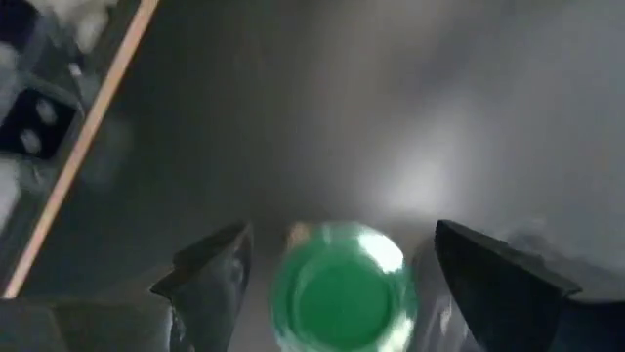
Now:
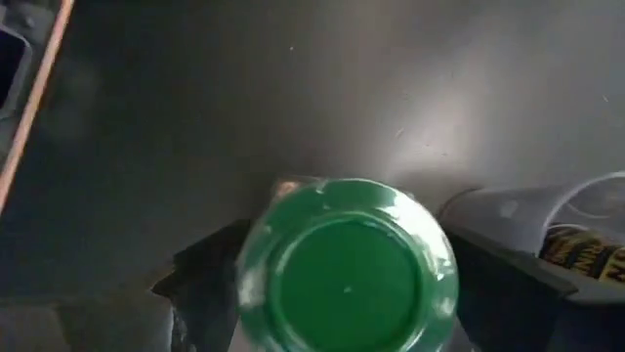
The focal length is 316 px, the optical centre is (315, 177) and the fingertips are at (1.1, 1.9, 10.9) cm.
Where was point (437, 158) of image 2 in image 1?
[422, 202]
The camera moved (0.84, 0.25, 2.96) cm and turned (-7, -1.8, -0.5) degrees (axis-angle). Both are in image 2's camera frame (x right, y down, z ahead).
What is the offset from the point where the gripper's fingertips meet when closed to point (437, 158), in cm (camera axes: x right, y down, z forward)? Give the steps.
Match in image 1: (422, 202)
Lens distortion: small
With the camera's turn undone = (422, 202) rotated by (7, 1.8, 0.5) degrees = (433, 164)
Parallax in y = 164 - 158 = 6 px, too small to triangulate
Depth: about 16.8 cm
Right of the camera = (x - centre x) * depth / focal length = (437 - 315) * 16.8 / 316 = 6.5 cm
Down from the camera = (y - centre y) * depth / focal length = (158 - 177) * 16.8 / 316 = -1.0 cm
From the fingertips = (right, down, depth) - fingertips = (6.5, -1.0, 16.8) - (1.1, 1.9, 10.9) = (5.4, -2.9, 5.9) cm
Between the fingers? no
